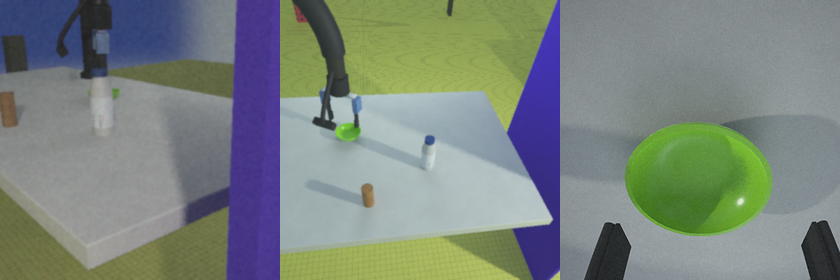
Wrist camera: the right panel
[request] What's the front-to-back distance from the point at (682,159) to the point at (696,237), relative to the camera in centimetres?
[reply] 4.7
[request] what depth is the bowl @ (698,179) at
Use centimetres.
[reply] 14.9
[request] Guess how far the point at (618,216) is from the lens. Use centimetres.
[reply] 18.1
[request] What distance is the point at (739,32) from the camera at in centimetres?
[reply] 10.6
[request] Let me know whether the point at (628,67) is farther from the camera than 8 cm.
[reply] Yes
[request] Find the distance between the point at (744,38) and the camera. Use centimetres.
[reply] 10.8
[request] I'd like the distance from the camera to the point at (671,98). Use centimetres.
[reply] 12.7
